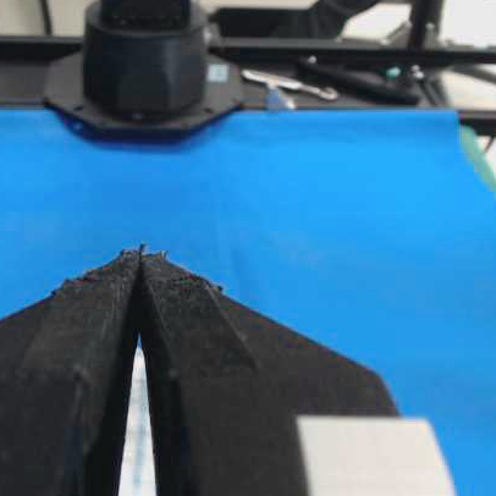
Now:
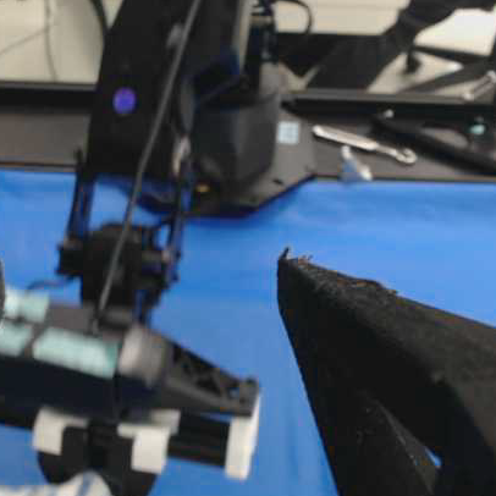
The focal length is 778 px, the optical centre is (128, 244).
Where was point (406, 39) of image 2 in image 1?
[337, 25]
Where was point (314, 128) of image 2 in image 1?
[244, 72]
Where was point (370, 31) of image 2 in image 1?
[301, 4]
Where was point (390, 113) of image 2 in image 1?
[313, 58]
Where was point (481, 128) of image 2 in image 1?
[397, 71]
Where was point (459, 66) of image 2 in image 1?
hidden
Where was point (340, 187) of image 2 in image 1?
[265, 116]
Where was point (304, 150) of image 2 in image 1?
[233, 86]
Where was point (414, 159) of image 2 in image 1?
[335, 96]
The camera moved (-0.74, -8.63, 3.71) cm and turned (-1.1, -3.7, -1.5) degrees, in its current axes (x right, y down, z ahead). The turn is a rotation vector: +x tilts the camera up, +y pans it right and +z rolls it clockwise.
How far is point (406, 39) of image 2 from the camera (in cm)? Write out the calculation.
In image 1: (337, 25)
Lens distortion: small
Without the rotation = (337, 25) rotated by (1.1, 3.7, 1.5) degrees = (399, 11)
Parallax in y = 11 - 39 = -28 px
Pixels from centre = 11 - 244 = -233 px
Depth = (focal length × move down - pixels from centre × move ahead) / parallax = (778 × (-8.63) - (-233) × 3.71) / (-28) = (-6714.14 - (-864.43)) / (-28) = -5849.71 / (-28) = 208.9 cm
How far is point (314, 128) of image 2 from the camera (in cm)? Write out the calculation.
In image 1: (244, 72)
Lens distortion: small
Without the rotation = (244, 72) rotated by (1.1, 3.7, 1.5) degrees = (301, 58)
Parallax in y = 58 - 128 = -70 px
Pixels from centre = 58 - 244 = -186 px
Depth = (focal length × move down - pixels from centre × move ahead) / parallax = (778 × (-8.63) - (-186) × 3.71) / (-70) = (-6714.14 - (-690.06)) / (-70) = -6024.08 / (-70) = 86.1 cm
